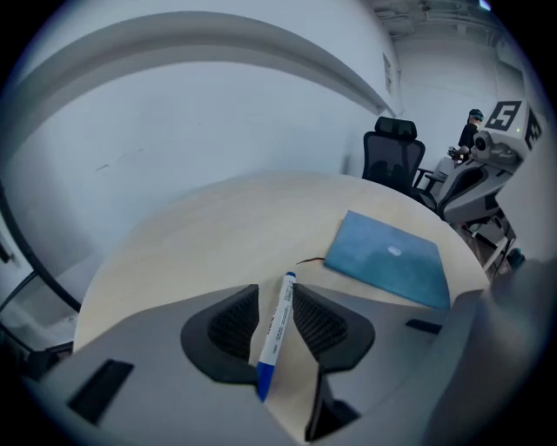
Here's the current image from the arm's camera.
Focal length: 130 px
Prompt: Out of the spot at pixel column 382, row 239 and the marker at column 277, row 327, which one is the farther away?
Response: The spot at pixel column 382, row 239.

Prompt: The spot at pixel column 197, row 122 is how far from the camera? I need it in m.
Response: Around 0.442 m.

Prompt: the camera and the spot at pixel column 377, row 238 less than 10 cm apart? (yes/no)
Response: No.

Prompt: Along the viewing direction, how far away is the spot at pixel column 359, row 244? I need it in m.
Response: Around 0.229 m.

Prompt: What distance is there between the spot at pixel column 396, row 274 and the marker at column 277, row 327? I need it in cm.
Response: Around 20.5 cm.

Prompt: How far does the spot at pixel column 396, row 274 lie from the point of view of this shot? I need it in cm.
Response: Around 16.7 cm.

